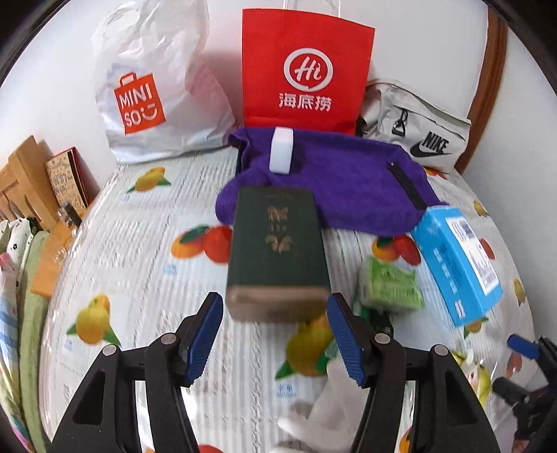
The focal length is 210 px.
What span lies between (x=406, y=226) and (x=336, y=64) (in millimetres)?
294

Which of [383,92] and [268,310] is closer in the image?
[268,310]

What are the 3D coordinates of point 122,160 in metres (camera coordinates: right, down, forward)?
(-0.301, -0.162, 0.321)

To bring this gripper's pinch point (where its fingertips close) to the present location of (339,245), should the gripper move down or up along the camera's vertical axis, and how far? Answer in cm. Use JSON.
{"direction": "up", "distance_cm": 3.1}

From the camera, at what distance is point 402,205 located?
1.000 ft

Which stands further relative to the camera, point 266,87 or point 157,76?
point 266,87

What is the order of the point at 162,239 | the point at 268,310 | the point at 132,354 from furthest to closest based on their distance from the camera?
the point at 162,239
the point at 268,310
the point at 132,354

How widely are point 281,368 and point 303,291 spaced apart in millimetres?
81

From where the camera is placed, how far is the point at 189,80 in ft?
0.73

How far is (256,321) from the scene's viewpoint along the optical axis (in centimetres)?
18.7

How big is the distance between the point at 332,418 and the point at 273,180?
29.5 centimetres

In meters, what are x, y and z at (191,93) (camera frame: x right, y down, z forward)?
(-0.122, -0.218, 0.240)

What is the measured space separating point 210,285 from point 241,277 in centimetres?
7.4

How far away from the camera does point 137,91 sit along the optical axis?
20.5 cm

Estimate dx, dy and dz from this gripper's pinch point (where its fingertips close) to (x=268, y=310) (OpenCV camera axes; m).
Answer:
(-0.005, 0.018, 0.030)

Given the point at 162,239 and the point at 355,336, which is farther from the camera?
the point at 162,239

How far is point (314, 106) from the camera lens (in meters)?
0.34

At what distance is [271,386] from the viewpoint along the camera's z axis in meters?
0.16

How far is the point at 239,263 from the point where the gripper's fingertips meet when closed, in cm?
4.3

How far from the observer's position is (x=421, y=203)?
0.30m

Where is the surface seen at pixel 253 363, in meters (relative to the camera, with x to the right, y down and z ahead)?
(-0.019, 0.109, 0.168)

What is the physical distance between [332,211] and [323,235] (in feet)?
0.11

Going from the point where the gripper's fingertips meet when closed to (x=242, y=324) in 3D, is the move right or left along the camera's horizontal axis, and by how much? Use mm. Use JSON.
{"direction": "left", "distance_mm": 31}

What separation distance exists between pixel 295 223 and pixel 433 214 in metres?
0.19

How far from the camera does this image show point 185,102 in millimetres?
247

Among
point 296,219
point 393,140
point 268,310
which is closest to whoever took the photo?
point 268,310

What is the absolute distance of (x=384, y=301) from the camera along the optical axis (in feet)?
0.59
